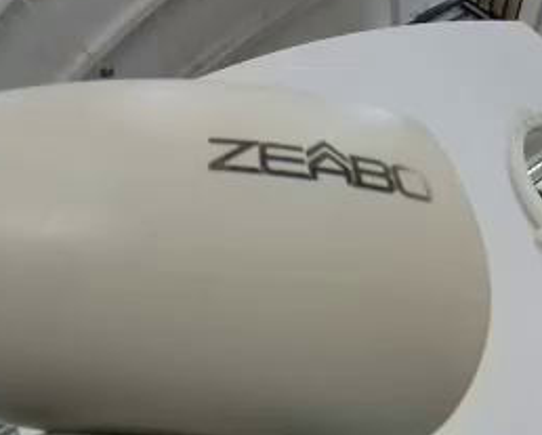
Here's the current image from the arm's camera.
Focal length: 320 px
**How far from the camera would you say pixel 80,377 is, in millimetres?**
That's 41 millimetres.

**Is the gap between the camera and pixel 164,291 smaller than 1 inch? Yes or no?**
no

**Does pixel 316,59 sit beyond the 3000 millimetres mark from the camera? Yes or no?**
no

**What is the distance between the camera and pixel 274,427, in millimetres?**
Estimated at 52 millimetres.

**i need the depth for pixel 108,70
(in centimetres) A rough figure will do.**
Around 430 centimetres.

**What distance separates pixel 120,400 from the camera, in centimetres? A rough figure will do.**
I'd say 4 centimetres.

